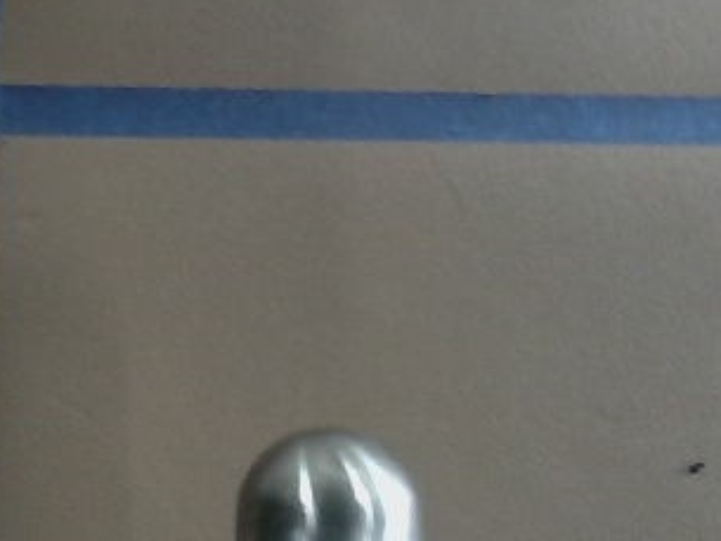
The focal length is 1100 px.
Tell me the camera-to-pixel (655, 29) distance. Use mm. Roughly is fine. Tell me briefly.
Pixel (655, 29) sits about 222 millimeters away.
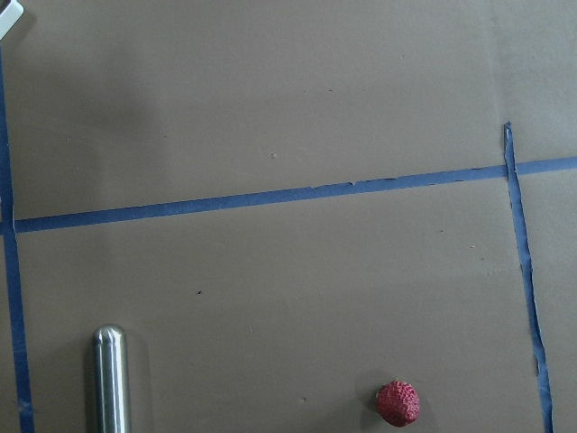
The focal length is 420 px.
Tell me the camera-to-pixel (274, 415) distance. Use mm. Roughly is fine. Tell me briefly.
Pixel (274, 415) sits about 319 millimeters away.
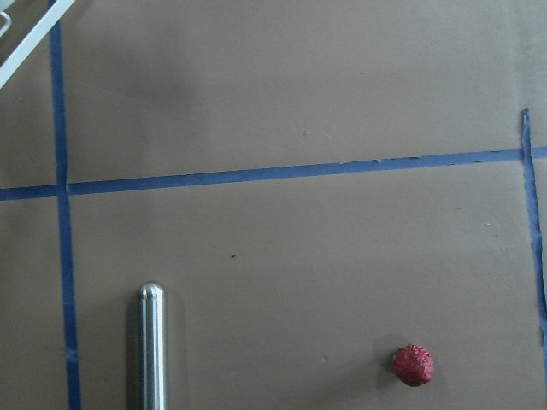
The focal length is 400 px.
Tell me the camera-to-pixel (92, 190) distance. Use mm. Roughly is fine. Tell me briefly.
Pixel (92, 190) sits about 328 millimeters away.
